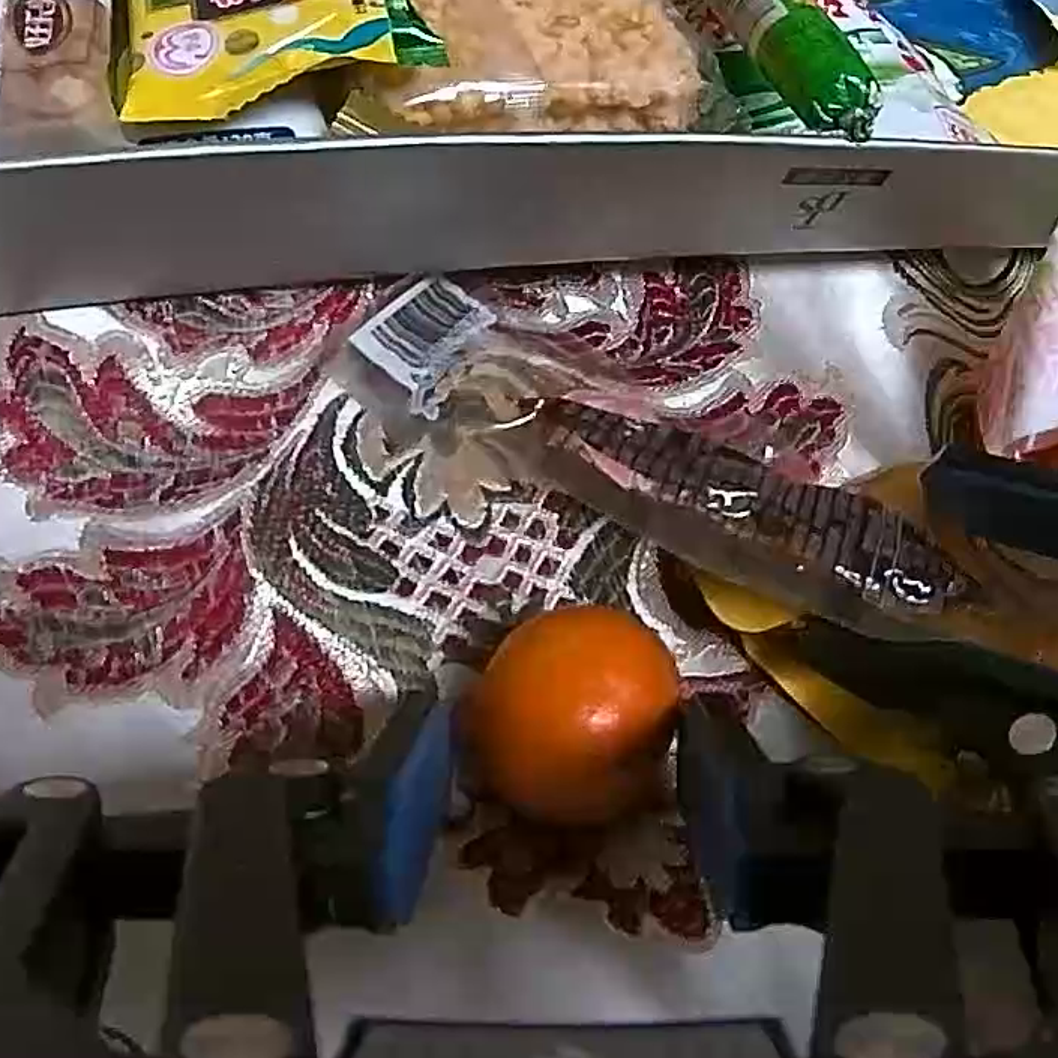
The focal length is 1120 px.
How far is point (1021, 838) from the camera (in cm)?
8.9
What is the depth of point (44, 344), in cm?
17.3
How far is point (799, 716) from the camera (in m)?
0.191
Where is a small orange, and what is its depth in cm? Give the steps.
Pixel: (569, 712)
Edges: (548, 822), (591, 606)
Span in the image = sqrt((591 - 548)^2 + (822 - 606)^2) = 220 px
True span: about 3.3 cm
Distance = focal length * true span / span in the image = 1120 * 3.3 / 220 = 16.8 cm
